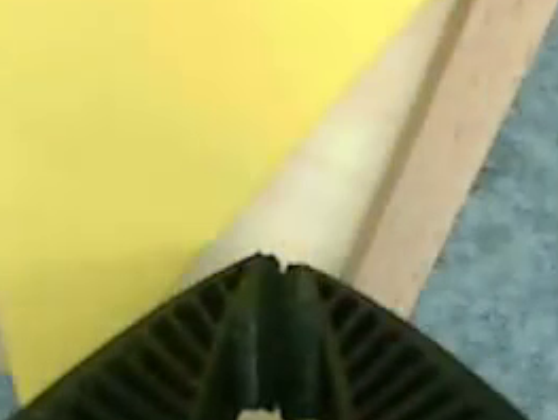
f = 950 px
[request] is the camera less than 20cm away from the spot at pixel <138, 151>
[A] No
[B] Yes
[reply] B
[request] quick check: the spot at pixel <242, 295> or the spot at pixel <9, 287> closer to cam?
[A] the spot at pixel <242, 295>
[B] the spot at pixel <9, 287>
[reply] A
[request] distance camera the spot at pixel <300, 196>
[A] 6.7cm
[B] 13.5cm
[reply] B
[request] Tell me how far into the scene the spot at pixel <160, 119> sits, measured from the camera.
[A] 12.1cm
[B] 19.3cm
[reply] A
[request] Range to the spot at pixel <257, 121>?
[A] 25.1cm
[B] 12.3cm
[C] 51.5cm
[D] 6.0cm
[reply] B
